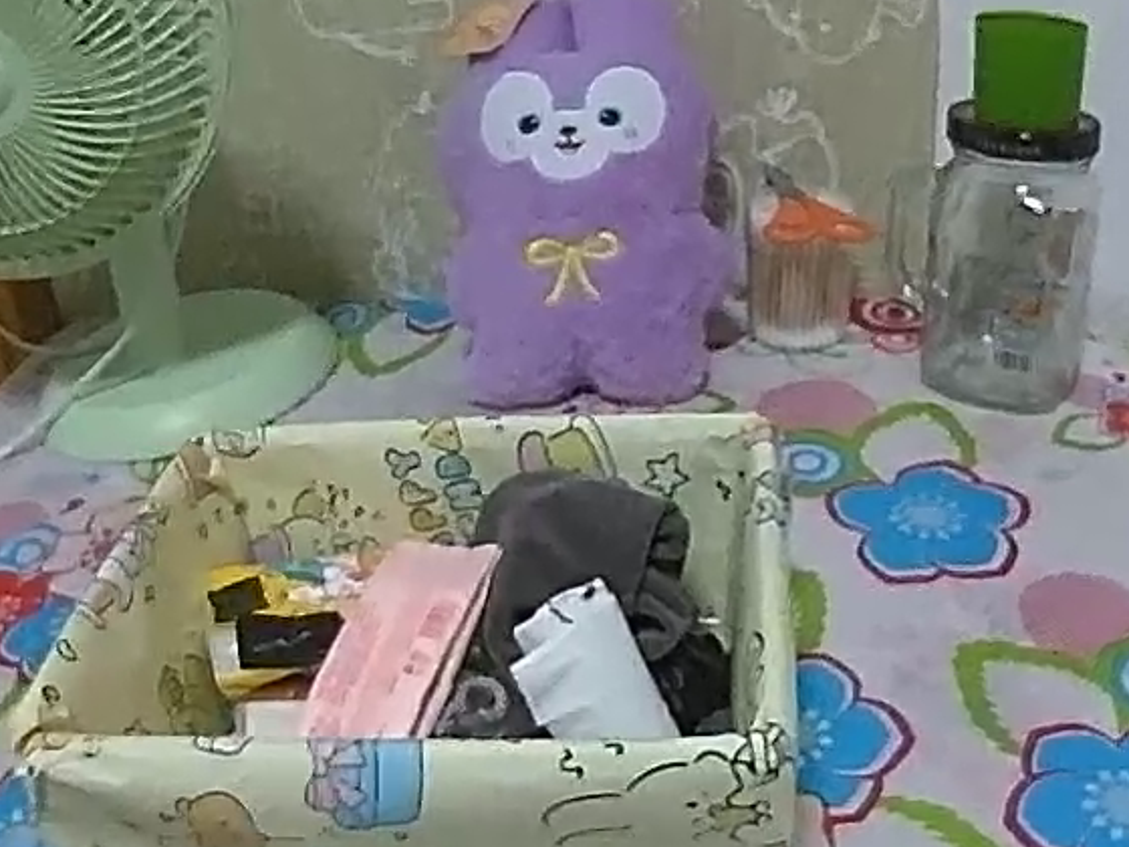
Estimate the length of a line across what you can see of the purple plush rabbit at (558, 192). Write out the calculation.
Physical span ≈ 12.4 cm
Edges: (452, 200), (701, 183)
Apparent span = √((701 − 452)² + (200 − 183)²) = 250 px
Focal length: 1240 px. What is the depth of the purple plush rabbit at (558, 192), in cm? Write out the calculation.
Depth = focal length × physical span / apparent span = 1240 × 12.4 / 250 = 61.5 cm
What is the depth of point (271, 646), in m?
0.351
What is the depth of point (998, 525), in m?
0.516
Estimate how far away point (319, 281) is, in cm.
71.7
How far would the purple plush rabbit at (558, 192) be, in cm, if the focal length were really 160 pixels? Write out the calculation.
Depth = focal length × physical span / apparent span = 160 × 12.4 / 250 = 7.9 cm
